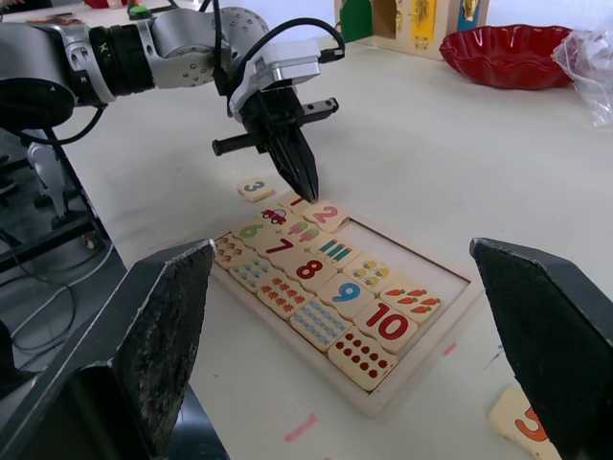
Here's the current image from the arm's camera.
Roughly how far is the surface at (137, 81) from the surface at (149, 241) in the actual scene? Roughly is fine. approx. 15 cm
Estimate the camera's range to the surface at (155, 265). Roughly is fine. approx. 7 cm
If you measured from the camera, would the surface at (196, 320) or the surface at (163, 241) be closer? the surface at (196, 320)
